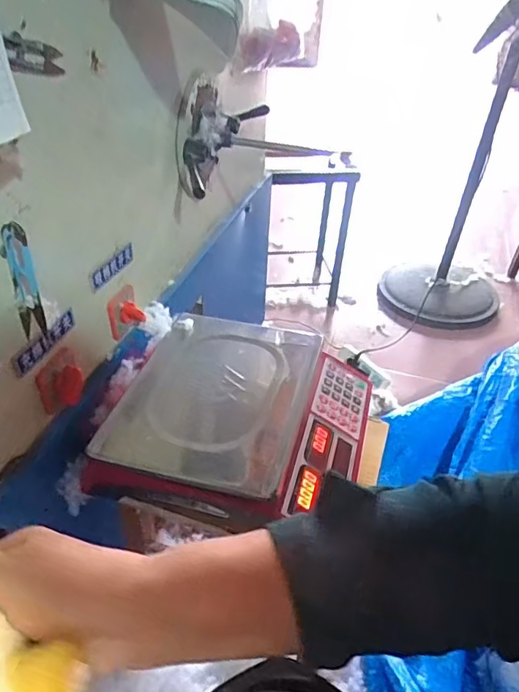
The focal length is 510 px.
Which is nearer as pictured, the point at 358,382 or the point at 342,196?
the point at 358,382

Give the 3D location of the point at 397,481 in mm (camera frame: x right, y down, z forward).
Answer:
(297, 291, 1095)

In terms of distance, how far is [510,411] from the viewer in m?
1.160

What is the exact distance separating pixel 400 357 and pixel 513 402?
0.422 m

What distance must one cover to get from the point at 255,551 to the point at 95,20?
539 mm

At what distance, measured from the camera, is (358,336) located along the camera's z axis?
1654 mm

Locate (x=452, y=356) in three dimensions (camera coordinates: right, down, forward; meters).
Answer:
(0.605, 0.034, 1.604)

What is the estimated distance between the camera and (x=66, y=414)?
620mm

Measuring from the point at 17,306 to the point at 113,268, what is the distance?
0.184 metres

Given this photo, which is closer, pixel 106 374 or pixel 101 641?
pixel 101 641

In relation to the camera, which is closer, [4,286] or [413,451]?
[4,286]

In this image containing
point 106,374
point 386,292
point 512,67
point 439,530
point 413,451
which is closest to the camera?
point 439,530

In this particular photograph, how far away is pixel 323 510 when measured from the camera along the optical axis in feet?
0.956

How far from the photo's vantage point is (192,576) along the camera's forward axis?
0.256 m

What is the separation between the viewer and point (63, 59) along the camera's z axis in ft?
1.614

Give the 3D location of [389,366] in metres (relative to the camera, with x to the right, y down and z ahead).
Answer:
(0.390, 0.061, 1.537)

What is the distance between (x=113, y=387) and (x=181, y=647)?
0.456m

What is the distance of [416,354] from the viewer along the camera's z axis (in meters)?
1.581

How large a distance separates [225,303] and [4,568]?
4.411ft

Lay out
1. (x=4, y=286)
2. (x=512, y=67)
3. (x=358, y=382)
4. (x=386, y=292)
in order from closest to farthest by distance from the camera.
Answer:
(x=4, y=286)
(x=358, y=382)
(x=512, y=67)
(x=386, y=292)

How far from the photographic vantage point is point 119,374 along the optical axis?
68.8cm

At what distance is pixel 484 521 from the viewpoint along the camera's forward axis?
0.275 m

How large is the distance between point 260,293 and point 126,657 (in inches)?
56.12
